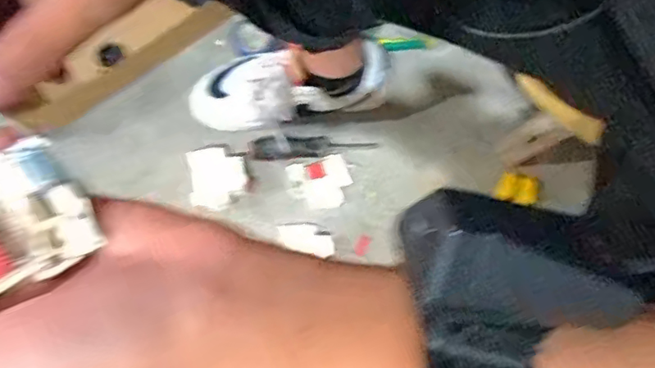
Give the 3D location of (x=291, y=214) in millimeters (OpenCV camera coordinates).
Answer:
(-48, 40, 771)

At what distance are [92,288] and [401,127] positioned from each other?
67.9 centimetres

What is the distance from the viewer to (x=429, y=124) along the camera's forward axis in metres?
0.813

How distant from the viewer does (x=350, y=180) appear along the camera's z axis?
0.786 meters

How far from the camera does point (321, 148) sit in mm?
788

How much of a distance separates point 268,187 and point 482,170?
29.2 cm

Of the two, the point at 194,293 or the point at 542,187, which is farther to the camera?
the point at 542,187

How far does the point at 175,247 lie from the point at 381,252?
1.925ft

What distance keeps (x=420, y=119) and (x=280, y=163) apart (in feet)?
0.686

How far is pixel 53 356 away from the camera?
153mm

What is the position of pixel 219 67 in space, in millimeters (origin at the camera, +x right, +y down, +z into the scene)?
(-152, -164, 795)

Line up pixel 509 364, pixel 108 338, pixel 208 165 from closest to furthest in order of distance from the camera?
pixel 108 338 → pixel 509 364 → pixel 208 165

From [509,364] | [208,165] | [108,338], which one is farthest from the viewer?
[208,165]

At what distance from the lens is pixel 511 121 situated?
2.641 feet

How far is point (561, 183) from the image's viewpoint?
79.7cm

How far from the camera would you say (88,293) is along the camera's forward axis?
0.532 feet

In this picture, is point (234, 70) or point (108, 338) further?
point (234, 70)

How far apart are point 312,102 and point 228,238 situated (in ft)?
1.851

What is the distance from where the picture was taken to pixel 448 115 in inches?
32.16

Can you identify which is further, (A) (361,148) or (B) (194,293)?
(A) (361,148)

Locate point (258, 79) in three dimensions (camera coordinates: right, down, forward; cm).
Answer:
(-9.0, -13.7, 74.4)

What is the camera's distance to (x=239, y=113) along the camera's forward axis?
0.771 metres

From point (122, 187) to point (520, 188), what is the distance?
1.774 feet
